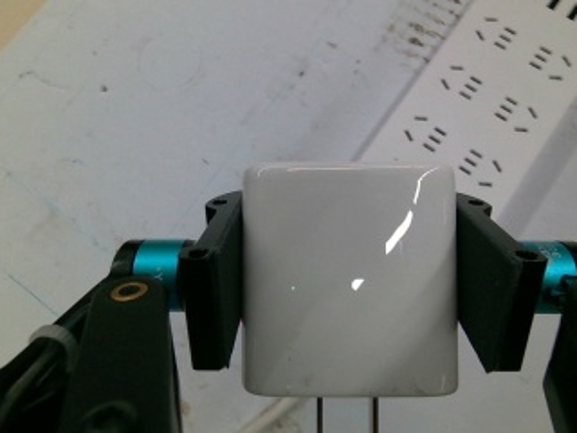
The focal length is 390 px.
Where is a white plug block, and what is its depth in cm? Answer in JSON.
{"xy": [352, 285], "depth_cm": 8.9}
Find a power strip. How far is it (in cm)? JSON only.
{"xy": [478, 112], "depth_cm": 24.1}
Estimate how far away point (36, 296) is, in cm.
26.3
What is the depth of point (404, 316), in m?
0.088
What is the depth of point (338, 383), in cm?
8.8
